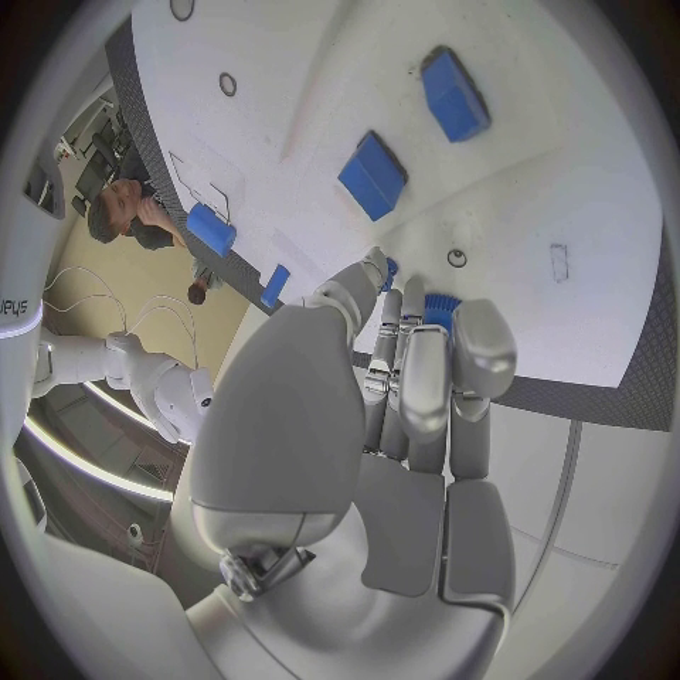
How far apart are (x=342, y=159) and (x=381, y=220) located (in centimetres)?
3.3

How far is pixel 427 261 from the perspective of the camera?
0.105 m

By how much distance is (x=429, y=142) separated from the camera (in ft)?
0.163

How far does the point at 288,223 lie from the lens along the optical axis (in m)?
0.140

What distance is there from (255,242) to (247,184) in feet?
0.273

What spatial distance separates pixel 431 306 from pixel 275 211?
0.131 m

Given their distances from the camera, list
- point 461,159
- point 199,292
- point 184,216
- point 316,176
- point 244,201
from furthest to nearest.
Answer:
point 199,292 > point 184,216 > point 244,201 > point 316,176 > point 461,159

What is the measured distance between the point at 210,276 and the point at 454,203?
232.2 centimetres

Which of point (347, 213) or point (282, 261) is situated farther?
point (282, 261)

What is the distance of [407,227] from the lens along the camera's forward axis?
93mm

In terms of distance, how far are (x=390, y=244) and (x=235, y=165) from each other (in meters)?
0.121

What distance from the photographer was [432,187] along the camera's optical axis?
0.207 ft

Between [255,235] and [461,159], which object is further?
[255,235]

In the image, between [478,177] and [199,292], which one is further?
[199,292]

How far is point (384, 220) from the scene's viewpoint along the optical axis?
92mm

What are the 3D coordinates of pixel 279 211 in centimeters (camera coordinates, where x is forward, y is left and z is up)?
(13.3, 5.0, 8.1)

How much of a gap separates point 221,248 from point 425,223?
0.704ft

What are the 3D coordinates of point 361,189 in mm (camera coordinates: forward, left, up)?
(62, -7, 45)

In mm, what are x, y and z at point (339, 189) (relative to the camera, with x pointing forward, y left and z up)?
(90, 2, 65)

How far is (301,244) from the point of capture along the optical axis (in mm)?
157

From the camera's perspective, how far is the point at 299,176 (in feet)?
0.312

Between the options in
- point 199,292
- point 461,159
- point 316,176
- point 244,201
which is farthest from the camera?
point 199,292

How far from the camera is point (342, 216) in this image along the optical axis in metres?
0.107
